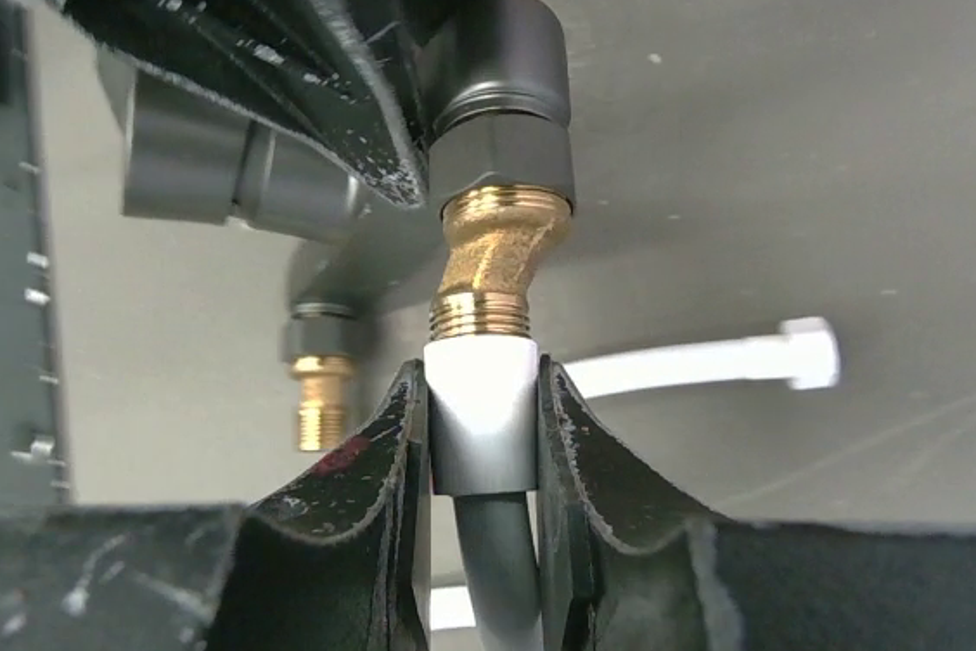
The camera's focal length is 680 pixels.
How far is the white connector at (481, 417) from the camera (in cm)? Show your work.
Actual span ≈ 2.9 cm
Opposite edges: (481, 335), (481, 494)
Apparent span = 494 − 335 = 159 px
Distance = focal length × actual span / apparent span = 680 × 2.9 / 159 = 12.4 cm
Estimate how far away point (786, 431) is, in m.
0.24
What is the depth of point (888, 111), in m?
0.25
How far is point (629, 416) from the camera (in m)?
0.26
